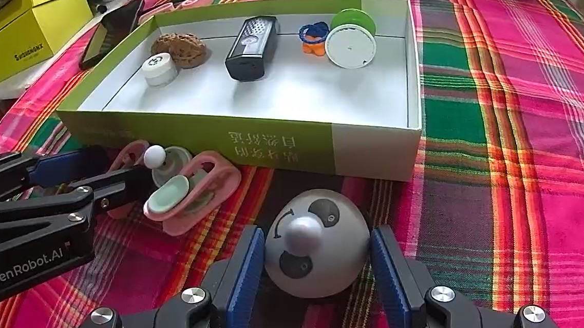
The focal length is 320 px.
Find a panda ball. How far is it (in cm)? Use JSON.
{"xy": [317, 240], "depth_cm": 11.1}
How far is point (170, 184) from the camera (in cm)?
13.7
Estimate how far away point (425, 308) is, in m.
0.071
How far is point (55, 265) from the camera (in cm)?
7.9
